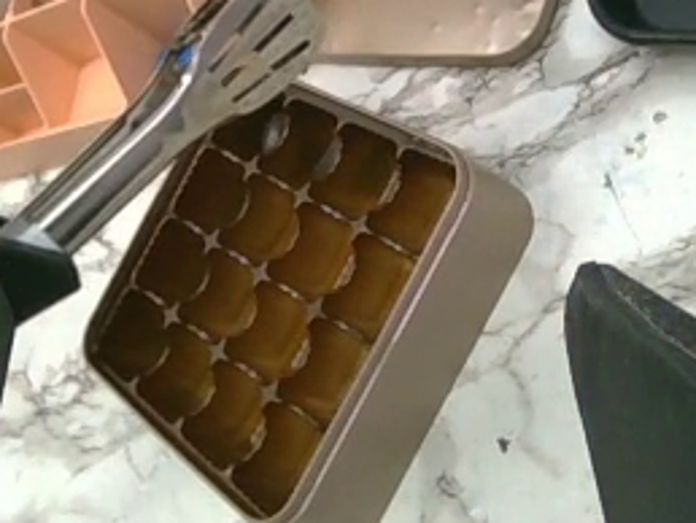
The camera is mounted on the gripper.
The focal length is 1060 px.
| camera-nearest of the point at 465,335 and the point at 55,489 | The point at 465,335 |
| the square gold tin near 411,378 depth estimate | 47 cm |
| camera-to-point at 451,192 distance | 47 cm |
